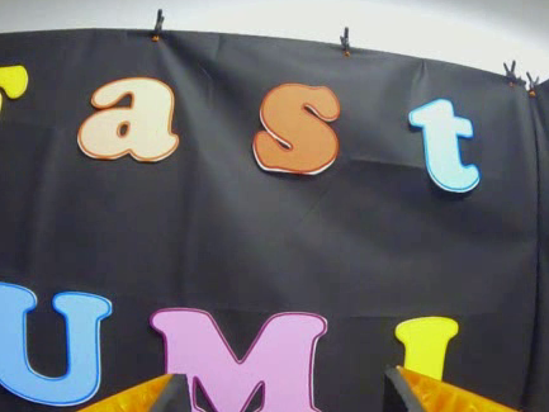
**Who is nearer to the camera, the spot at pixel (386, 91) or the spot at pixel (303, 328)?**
The spot at pixel (303, 328)

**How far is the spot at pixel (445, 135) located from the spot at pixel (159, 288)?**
801 mm

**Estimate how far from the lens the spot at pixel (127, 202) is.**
838 mm

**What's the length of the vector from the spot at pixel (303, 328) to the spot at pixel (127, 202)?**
472 mm

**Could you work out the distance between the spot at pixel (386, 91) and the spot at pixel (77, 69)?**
790 mm

